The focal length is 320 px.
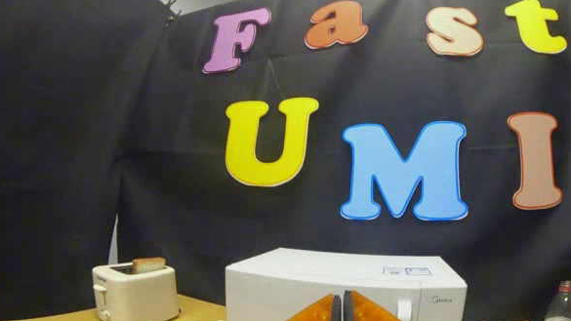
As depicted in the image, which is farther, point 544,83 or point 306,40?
point 306,40

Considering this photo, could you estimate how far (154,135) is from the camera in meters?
1.143

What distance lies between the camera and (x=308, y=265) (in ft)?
1.827

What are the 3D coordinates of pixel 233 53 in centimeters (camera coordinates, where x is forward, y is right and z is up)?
(115.1, -21.0, 46.5)

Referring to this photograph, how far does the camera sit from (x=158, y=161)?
110.3 cm

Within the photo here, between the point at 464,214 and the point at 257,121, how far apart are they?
68.3cm

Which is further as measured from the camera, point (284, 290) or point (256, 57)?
point (256, 57)

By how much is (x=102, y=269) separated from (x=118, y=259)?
19.96 inches

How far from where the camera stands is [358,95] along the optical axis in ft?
2.962

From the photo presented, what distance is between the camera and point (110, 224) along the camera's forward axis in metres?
1.066

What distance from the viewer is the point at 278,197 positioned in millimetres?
911

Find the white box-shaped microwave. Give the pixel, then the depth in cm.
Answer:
(298, 287), 45.3 cm

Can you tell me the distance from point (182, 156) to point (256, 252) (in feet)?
1.489

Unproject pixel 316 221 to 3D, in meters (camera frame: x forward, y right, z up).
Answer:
(0.850, 0.082, -0.191)

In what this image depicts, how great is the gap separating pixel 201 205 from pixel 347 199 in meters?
0.470

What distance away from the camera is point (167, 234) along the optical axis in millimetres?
1021

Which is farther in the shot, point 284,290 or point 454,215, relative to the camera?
point 454,215

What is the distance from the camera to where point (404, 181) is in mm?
783
